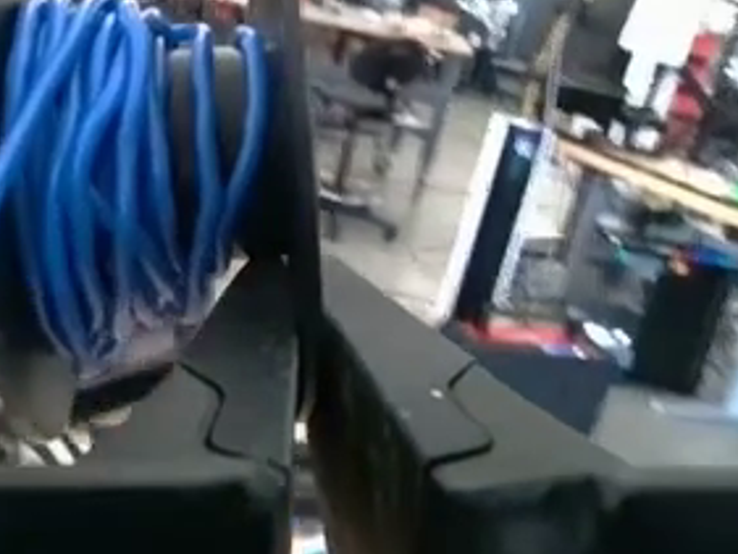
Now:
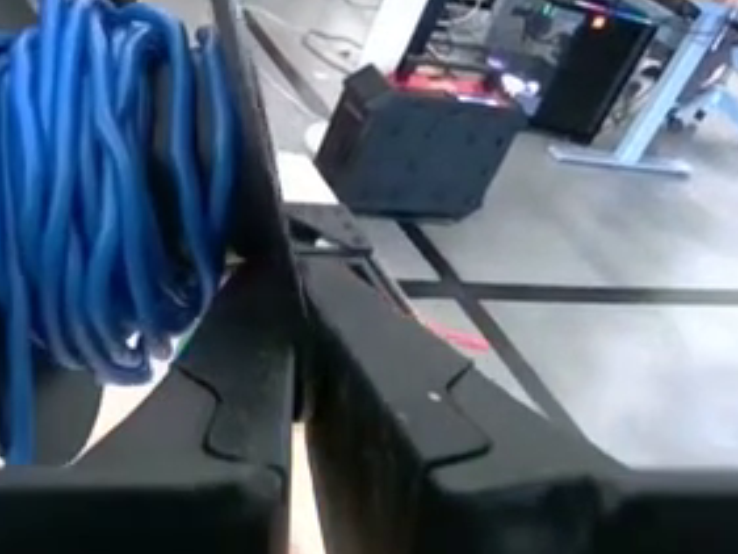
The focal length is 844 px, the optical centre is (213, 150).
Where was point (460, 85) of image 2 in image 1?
[543, 336]
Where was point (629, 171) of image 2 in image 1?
out of view
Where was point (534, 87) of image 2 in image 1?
[622, 338]
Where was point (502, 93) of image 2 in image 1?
[589, 343]
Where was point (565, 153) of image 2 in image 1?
[669, 406]
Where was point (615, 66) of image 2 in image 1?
[703, 312]
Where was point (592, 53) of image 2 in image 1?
[678, 300]
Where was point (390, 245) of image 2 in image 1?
hidden
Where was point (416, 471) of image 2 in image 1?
on the gripper
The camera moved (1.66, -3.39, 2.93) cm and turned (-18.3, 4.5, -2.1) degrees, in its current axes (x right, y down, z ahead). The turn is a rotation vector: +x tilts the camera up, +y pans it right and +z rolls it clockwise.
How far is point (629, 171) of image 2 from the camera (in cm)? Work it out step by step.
In image 1: out of view, so can't triangulate
Estimated depth ~ 306.1 cm
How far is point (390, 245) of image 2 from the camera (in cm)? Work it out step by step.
In image 1: hidden, so can't triangulate
Estimated depth ~ 222.2 cm
